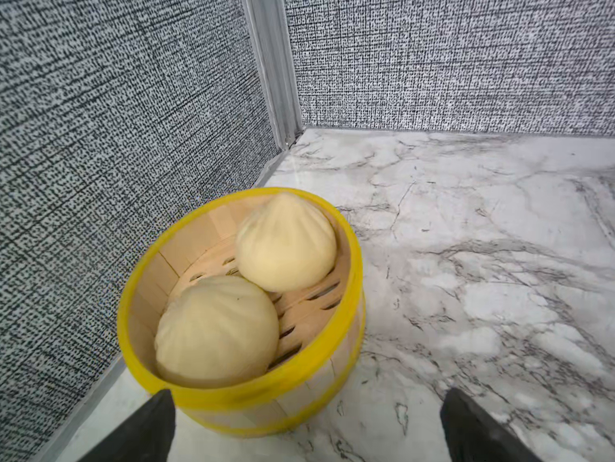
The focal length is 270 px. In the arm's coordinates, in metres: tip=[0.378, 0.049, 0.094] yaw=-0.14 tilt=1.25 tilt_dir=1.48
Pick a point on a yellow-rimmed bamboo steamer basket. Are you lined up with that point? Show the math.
Yellow-rimmed bamboo steamer basket: at (351, 251)
Where the gripper would land if lowered straight down: (325, 454)
Error right in the picture ~ 0.027 m
Error up in the picture ~ 0.084 m
Picture right, in the arm's axes = (cos(yaw), sin(yaw)) = (cos(-0.14), sin(-0.14)) = (0.990, -0.140)
Picture up, in the arm's axes = (-sin(yaw), cos(yaw)) = (0.140, 0.990)
Move = error right * picture right + error up * picture up = 0.027 * (0.990, -0.140) + 0.084 * (0.140, 0.990) = (0.038, 0.079) m
Goal = tip + move = (0.378, 0.049) + (0.038, 0.079) = (0.416, 0.128) m
Distance to move = sqrt(0.038**2 + 0.079**2) = 0.088 m
Lined up (within 0.02 m)? 0.088 >= 0.02, so no
